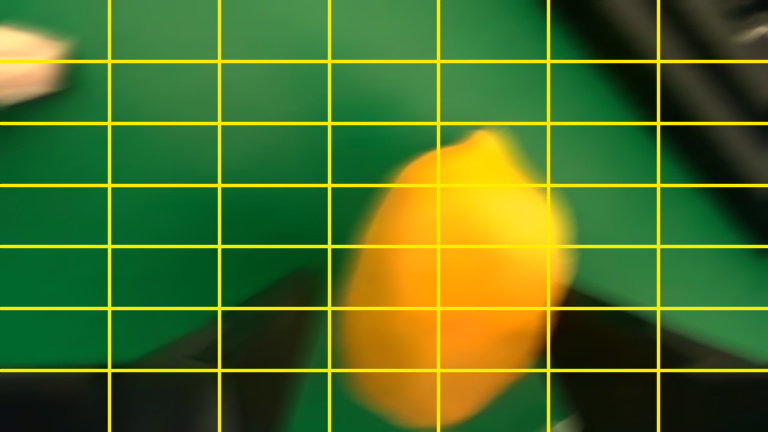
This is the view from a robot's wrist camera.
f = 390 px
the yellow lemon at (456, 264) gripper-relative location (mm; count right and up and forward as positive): [4, 21, -28]
